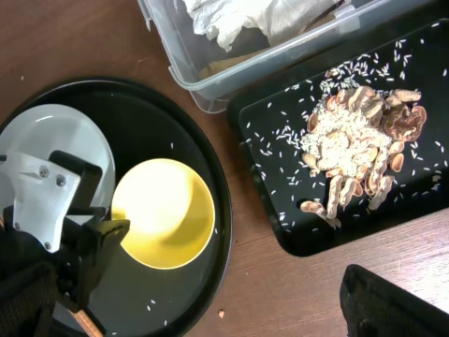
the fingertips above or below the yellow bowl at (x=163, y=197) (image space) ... Below
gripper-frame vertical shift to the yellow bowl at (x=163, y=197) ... Down 11 centimeters
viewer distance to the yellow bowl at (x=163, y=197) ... 37 centimeters
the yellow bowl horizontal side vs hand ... Left
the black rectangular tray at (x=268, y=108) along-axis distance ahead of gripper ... 28 centimeters
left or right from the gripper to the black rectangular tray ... Right
